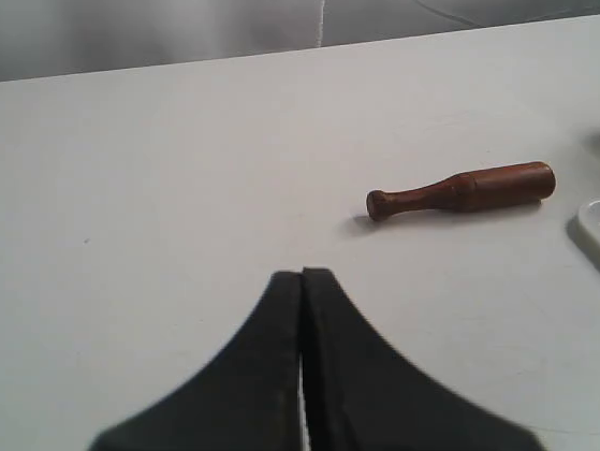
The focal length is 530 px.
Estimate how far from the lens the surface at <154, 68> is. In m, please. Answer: The estimated depth of the surface at <154, 68> from the camera is 0.629 metres.
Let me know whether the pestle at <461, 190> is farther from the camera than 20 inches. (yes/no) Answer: no
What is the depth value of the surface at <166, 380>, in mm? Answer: The surface at <166, 380> appears at a camera distance of 342 millimetres.
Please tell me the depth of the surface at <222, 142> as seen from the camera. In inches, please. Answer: The surface at <222, 142> lies at roughly 19.7 inches from the camera.
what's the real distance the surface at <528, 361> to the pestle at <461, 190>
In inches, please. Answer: From the surface at <528, 361> to the pestle at <461, 190> it is 4.8 inches.
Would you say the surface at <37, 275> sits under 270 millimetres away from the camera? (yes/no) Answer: no
